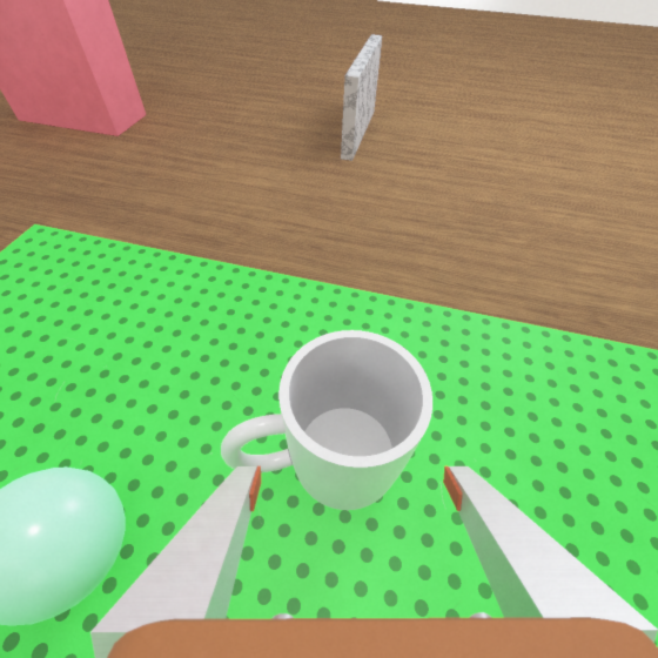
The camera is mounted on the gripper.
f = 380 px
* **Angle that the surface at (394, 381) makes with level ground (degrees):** 89 deg
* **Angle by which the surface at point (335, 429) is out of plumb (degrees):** 90 deg
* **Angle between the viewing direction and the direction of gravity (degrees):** 38 deg
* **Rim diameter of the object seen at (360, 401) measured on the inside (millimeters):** 64 mm
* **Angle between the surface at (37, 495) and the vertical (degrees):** 66 deg
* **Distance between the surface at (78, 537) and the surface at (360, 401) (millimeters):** 164 mm
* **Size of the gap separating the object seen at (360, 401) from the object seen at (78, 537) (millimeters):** 57 mm
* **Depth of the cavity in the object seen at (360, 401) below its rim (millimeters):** 79 mm
